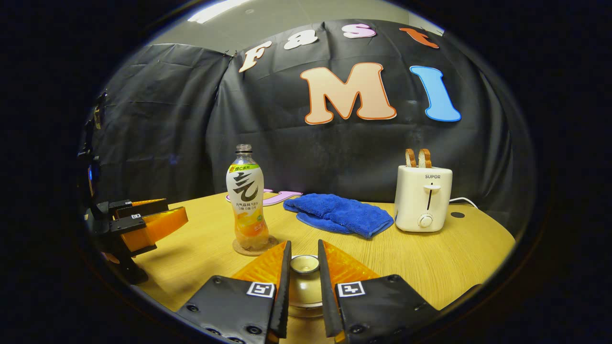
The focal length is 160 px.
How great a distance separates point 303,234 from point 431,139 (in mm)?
598

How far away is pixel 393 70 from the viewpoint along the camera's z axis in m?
0.434

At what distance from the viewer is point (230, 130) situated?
2.661ft

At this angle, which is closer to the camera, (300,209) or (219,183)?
(300,209)

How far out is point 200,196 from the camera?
0.853 m

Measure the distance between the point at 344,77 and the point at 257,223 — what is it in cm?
70.4

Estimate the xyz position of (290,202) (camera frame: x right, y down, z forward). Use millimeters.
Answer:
(-55, 111, 542)

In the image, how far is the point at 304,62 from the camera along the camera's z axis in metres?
0.594

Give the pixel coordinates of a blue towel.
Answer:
[340,213]

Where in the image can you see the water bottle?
(247, 199)

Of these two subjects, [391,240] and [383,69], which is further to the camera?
[383,69]

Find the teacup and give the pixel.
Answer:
[304, 291]

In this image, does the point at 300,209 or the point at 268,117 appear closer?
the point at 300,209

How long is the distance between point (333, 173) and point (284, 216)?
12.37 inches

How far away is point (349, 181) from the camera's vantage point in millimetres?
651

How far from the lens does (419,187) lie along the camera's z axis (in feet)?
0.921

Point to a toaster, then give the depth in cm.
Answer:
(423, 198), 27.4 cm

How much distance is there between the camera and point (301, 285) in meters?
0.092

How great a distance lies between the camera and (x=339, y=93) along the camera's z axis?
0.568 metres

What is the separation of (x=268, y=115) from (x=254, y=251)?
71.9 centimetres

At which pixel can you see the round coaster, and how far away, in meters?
(271, 242), 0.296 meters

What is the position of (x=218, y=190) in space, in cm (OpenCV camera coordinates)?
(-57.5, 11.0, 89.1)
